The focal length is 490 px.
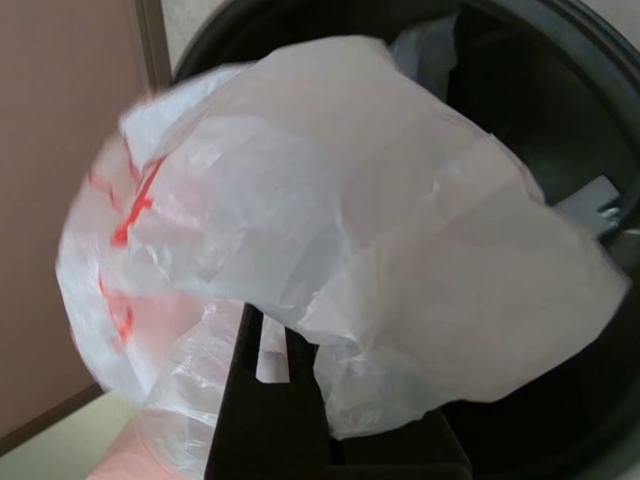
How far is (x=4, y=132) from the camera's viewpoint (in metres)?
0.52

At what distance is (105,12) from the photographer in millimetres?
578

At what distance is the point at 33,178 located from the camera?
55.6 cm

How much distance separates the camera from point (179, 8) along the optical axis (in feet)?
1.97

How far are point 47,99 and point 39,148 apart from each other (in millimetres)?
58

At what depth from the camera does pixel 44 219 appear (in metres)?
0.58

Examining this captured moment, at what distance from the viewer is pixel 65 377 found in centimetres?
65.1

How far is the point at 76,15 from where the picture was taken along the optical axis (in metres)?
0.55

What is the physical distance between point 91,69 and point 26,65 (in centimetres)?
7.8

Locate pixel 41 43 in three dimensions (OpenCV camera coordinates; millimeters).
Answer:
(-317, -224, 529)

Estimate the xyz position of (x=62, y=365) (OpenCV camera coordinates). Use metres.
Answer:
(-0.358, 0.174, 0.644)

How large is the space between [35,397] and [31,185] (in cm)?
29.2

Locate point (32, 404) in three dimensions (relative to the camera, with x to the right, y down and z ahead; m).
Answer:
(-0.392, 0.224, 0.623)

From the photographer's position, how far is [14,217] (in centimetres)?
54.9

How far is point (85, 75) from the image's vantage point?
0.58 metres
